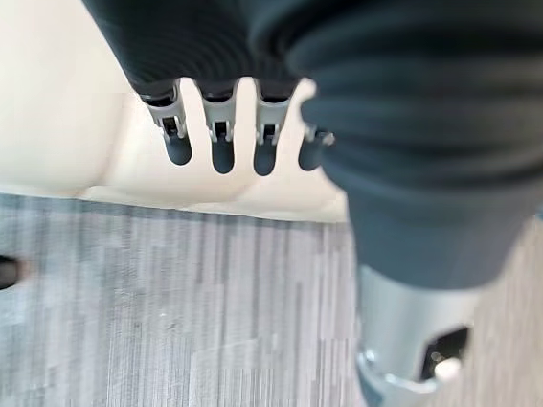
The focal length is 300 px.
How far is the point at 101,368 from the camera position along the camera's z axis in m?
0.61

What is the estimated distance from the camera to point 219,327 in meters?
0.81

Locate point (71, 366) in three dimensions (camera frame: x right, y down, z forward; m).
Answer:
(-0.399, 0.325, 0.571)

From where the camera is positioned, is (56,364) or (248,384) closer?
(56,364)

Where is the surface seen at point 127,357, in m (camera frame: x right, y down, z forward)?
(-0.321, 0.345, 0.644)

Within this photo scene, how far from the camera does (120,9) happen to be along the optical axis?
6.2 centimetres

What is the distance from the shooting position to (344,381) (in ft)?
3.96

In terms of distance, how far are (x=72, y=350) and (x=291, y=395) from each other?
727 millimetres

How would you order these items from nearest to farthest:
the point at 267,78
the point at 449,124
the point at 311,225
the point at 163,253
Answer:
the point at 449,124
the point at 267,78
the point at 163,253
the point at 311,225

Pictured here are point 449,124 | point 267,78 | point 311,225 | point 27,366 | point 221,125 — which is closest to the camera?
point 449,124

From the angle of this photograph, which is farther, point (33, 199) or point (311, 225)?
point (311, 225)

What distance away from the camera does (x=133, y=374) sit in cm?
65.4

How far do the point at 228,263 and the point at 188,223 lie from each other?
17.1cm

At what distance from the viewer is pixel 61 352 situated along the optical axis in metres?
0.56

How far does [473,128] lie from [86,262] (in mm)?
693

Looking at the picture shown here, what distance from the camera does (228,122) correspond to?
0.17 m

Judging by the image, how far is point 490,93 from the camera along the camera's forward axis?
0.135 feet

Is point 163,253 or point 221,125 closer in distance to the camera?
point 221,125

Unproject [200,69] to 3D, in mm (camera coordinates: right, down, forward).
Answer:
(-21, -39, 89)

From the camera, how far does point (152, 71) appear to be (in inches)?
3.72

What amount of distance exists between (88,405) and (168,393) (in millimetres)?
178

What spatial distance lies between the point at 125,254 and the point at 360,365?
0.67 m

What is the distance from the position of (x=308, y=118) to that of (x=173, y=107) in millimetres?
97
